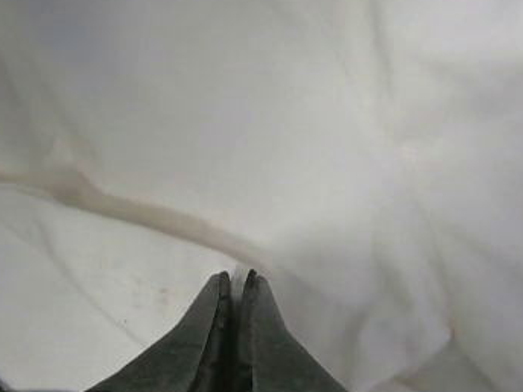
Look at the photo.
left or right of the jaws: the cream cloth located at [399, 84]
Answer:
right
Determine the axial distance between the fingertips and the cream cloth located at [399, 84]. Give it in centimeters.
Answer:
4.7
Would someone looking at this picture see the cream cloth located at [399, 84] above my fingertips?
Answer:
yes
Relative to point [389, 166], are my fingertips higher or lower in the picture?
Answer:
lower
